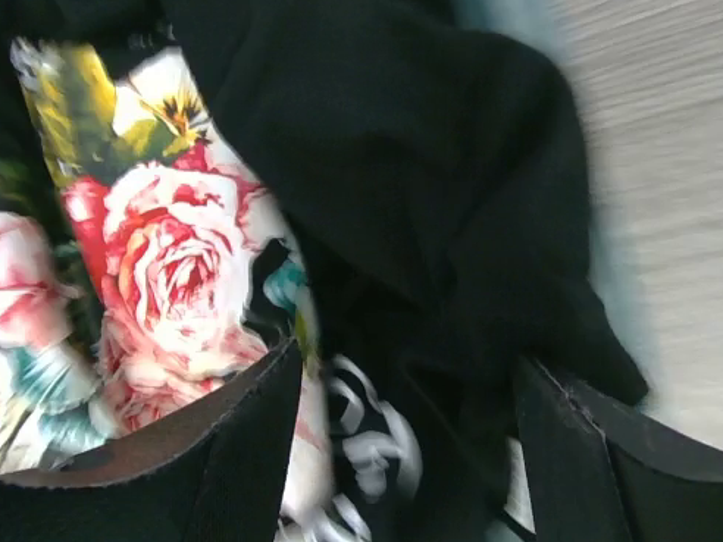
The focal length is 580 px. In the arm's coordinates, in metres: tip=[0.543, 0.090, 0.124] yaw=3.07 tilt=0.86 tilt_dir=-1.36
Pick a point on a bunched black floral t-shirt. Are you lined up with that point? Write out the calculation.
Bunched black floral t-shirt: at (397, 143)
Where the gripper would land, going straight down: (434, 336)
Gap right in the image ~ -0.009 m
Gap up in the image ~ 0.055 m
Image right, in the arm's axes = (cos(yaw), sin(yaw)) = (cos(3.07), sin(3.07)) = (-0.997, 0.072)
Image up, in the arm's axes = (-sin(yaw), cos(yaw)) = (-0.072, -0.997)
Move = gap right * image right + gap up * image up = -0.009 * (-0.997, 0.072) + 0.055 * (-0.072, -0.997) = (0.005, -0.055) m
New position = tip + move = (0.543, 0.090) + (0.005, -0.055) = (0.548, 0.035) m
Distance to move = sqrt(0.005**2 + (-0.055)**2) = 0.055 m
Lined up (within 0.02 m)? 0.055 >= 0.02, so no
